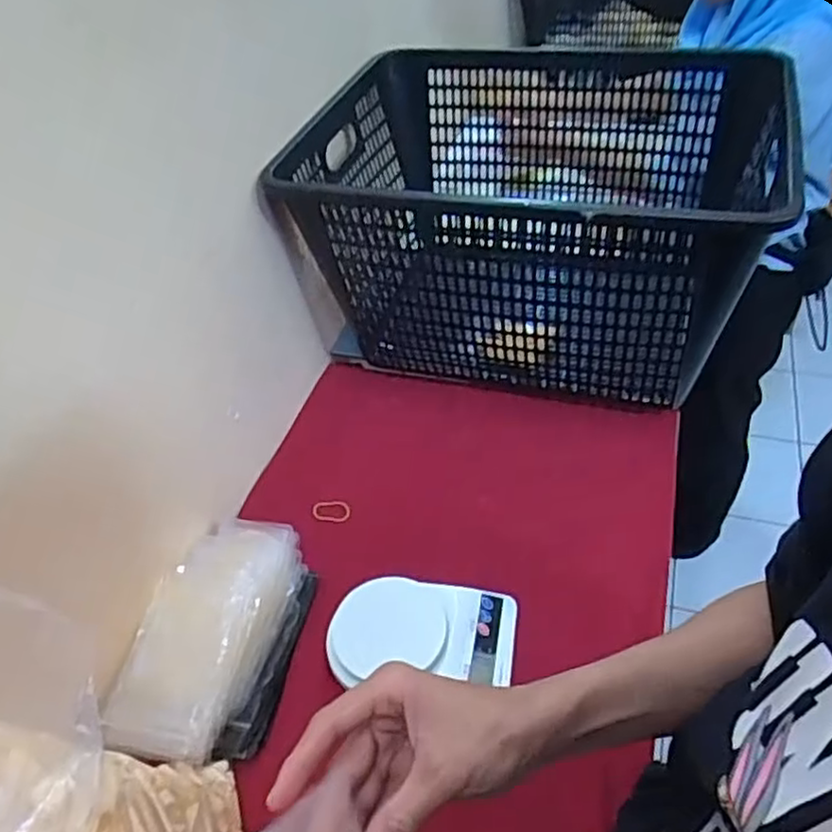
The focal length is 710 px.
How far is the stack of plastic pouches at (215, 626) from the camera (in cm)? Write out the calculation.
Edges: (260, 522), (152, 760)
True span ≈ 26.3 cm
Apparent span = √((260 - 152)² + (760 - 522)²) = 261 px
Depth = focal length × true span / apparent span = 710 × 26.3 / 261 = 71.5 cm
